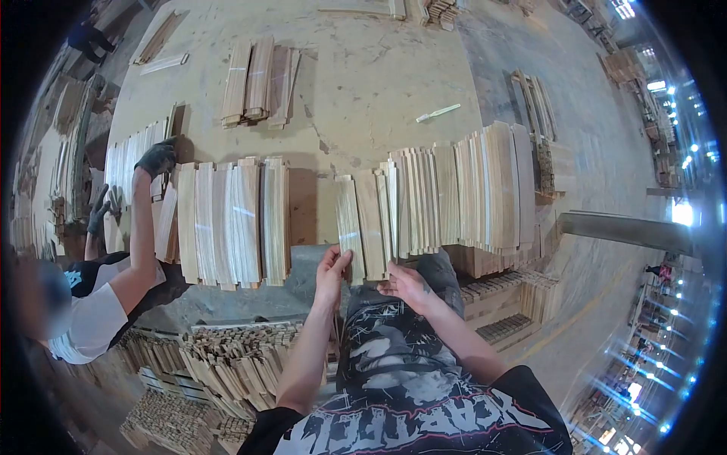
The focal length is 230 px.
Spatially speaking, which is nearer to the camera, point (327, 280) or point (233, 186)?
point (233, 186)

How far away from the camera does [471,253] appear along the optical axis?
1.183m

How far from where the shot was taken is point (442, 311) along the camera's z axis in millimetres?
441

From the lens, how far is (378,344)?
420mm

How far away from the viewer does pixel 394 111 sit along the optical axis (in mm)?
519

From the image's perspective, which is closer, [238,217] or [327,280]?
[238,217]

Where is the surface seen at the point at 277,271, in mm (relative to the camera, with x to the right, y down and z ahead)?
(-164, 76, 426)

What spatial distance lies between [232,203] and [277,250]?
125mm

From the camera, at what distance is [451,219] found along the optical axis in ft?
1.689

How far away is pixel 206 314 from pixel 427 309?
1.544m

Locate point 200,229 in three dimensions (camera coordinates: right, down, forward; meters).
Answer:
(-0.315, -0.005, 0.374)

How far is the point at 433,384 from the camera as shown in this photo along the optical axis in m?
0.282

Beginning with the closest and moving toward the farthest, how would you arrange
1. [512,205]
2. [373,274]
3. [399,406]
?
1. [399,406]
2. [512,205]
3. [373,274]

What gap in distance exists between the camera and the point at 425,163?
50.4 centimetres

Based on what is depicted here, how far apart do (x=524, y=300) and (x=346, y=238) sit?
140.0cm

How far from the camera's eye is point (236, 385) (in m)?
0.853

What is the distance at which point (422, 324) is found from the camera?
1.546ft

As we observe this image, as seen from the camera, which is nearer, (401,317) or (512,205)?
(512,205)

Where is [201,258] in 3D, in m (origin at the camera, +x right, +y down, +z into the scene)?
(-0.320, 0.052, 0.380)

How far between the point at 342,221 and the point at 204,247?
29.9 centimetres

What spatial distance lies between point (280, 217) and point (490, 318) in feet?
4.463

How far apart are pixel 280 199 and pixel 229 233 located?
11.8 centimetres

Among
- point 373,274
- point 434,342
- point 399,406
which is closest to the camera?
point 399,406
